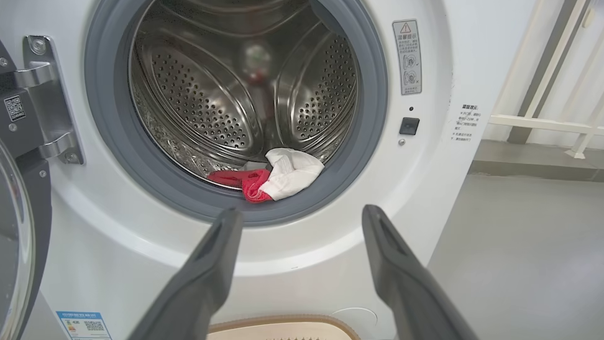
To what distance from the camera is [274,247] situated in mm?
438

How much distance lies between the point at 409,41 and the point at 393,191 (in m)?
0.19

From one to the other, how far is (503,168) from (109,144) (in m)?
1.45

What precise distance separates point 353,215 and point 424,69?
20.9cm

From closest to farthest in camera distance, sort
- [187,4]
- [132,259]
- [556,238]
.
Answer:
[132,259] → [187,4] → [556,238]

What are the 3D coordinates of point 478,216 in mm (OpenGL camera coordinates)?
(593, -157, -987)

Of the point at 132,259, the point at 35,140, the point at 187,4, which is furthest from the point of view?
the point at 187,4

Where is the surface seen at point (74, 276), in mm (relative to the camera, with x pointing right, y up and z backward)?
(-310, -146, -412)

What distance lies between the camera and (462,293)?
2.308 ft

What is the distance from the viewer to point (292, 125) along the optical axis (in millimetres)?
702

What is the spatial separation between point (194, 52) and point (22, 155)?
424mm

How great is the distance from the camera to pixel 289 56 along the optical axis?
0.63 metres

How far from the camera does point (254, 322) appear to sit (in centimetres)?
46.0

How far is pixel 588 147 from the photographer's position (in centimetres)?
143.7

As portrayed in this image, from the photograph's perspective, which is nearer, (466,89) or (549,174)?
(466,89)

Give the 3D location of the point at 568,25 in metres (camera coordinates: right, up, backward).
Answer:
(1.101, 0.595, -1.142)

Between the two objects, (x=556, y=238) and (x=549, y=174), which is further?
(x=549, y=174)

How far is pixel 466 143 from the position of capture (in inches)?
14.11

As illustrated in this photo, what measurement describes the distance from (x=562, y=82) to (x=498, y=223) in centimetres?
85.4

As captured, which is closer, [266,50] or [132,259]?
[132,259]

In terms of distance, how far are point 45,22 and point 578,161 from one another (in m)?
1.86

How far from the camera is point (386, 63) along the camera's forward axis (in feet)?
1.05

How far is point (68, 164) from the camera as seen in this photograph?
0.34 m
